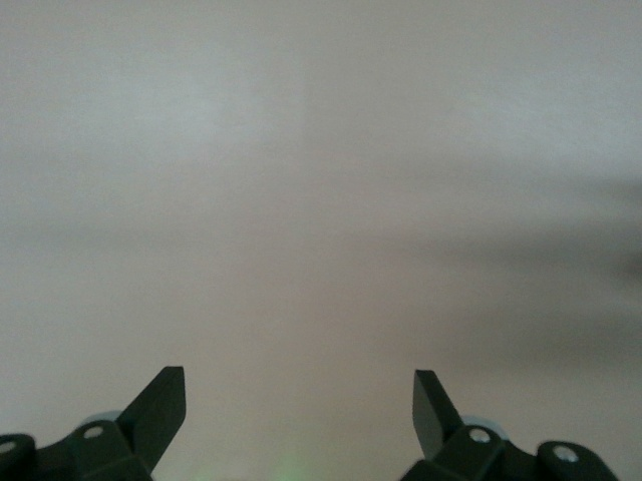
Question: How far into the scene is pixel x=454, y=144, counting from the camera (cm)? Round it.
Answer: 51 centimetres

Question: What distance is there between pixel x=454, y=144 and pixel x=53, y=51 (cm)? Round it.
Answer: 54 centimetres

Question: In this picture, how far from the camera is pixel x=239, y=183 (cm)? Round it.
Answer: 54 centimetres

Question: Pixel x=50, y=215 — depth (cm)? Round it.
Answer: 56 centimetres

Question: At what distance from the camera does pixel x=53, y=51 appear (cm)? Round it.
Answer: 50 centimetres

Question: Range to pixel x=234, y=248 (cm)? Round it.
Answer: 56 centimetres

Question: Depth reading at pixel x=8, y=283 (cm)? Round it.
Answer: 59 centimetres

